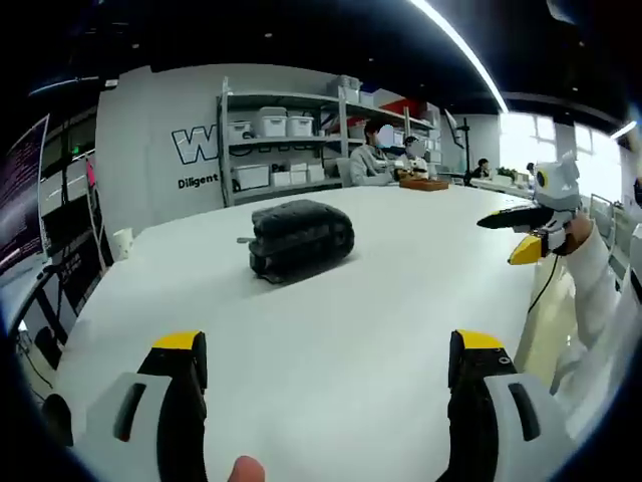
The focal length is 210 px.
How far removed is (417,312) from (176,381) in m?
0.254

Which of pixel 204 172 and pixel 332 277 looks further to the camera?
pixel 204 172

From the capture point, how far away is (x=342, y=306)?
26.4 cm

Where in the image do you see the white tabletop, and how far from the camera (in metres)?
(361, 331), 0.219 metres

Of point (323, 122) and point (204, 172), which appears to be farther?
point (323, 122)

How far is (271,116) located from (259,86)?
95.4 cm

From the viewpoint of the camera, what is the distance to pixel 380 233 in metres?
0.521

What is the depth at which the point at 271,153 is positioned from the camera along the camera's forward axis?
2.692 metres

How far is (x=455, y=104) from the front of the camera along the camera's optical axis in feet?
12.621

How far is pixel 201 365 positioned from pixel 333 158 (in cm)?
347.7

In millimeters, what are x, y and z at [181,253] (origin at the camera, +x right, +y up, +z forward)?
(-377, -33, 465)

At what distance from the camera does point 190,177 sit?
2.150m

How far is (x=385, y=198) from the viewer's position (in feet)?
3.236

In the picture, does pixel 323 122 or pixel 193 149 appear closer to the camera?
pixel 193 149

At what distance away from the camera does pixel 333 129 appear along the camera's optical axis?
3.017 meters

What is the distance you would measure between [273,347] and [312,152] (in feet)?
10.549

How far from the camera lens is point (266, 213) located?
33.2cm

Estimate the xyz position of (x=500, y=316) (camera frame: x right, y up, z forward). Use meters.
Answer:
(0.229, -0.099, 0.193)
